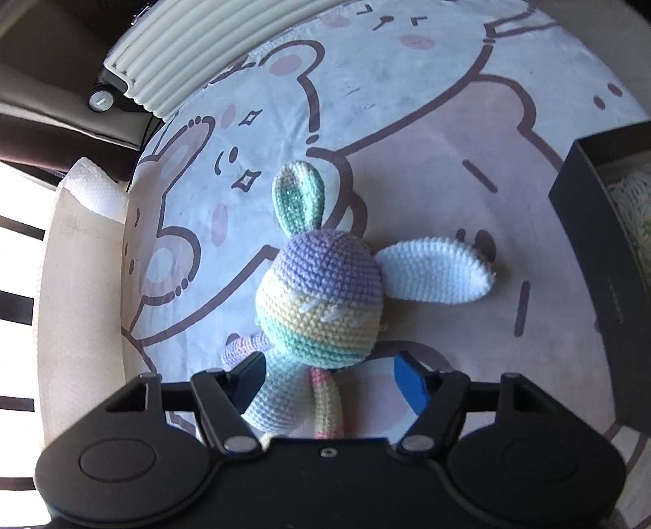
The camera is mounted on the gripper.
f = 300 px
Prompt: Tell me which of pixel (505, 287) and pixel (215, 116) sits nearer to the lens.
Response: Pixel (505, 287) is closer to the camera.

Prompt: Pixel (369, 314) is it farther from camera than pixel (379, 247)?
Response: no

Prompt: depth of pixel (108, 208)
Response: Depth: 16.2 inches.

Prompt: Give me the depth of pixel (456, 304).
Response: Approximately 7.4 inches.

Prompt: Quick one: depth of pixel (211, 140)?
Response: Roughly 13.8 inches.

